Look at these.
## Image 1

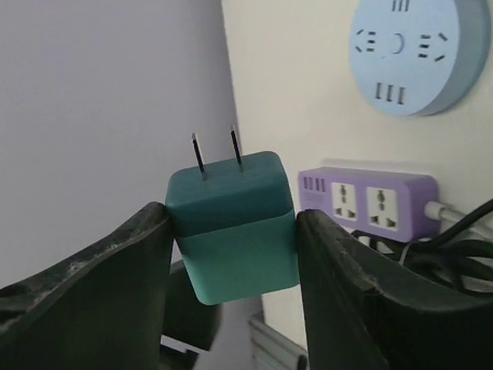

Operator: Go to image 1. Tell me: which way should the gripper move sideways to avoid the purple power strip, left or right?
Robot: Left.
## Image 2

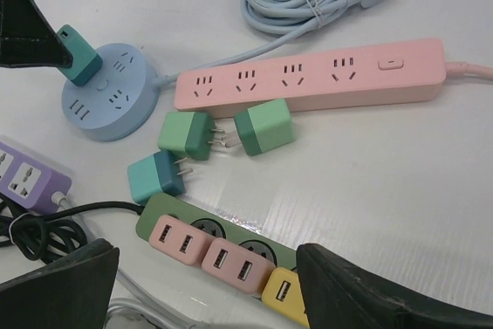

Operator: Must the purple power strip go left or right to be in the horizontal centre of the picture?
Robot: Right.
